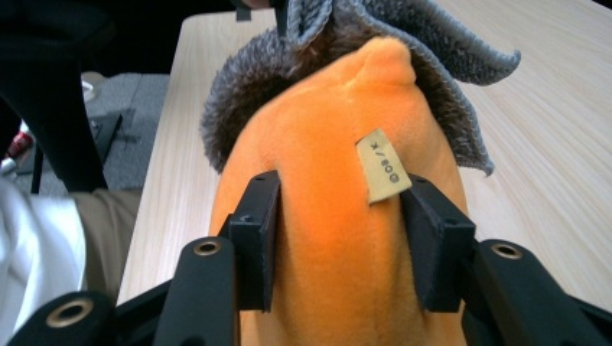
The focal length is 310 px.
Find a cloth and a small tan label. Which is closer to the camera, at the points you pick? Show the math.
Cloth: pixel (433, 43), depth ≈ 13.3 cm
Small tan label: pixel (383, 167), depth ≈ 8.5 cm
Depths: 8.5 < 13.3
Closer: small tan label
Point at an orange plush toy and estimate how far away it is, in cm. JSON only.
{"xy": [325, 144], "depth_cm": 8.9}
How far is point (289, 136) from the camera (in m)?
0.092
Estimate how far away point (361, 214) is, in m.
0.081
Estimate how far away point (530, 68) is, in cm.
34.3
